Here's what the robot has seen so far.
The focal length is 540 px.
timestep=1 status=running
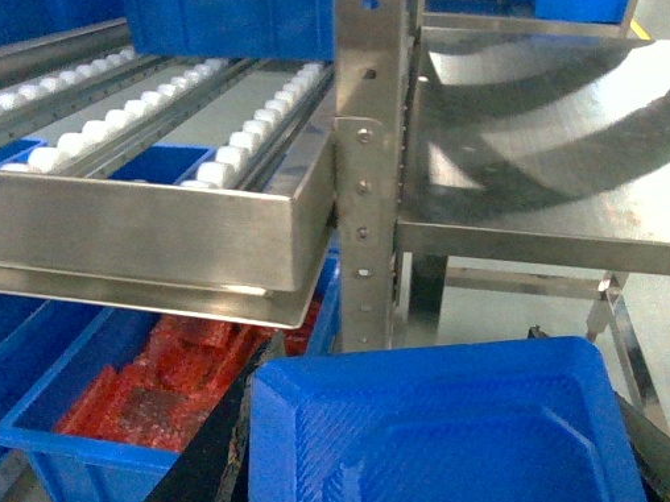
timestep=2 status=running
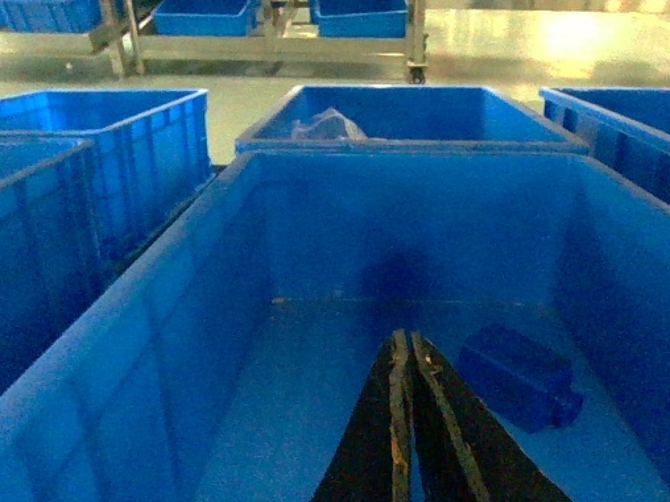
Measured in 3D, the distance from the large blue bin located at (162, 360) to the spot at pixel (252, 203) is 0.210 m.
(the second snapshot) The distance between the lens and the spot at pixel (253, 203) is 0.472 m.
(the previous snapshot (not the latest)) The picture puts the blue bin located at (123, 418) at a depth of 0.741 m.
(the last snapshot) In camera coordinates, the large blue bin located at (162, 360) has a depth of 0.282 m.
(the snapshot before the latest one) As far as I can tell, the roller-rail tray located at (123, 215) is 0.327 m from the camera.
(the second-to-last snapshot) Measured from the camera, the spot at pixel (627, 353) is 1.120 m away.
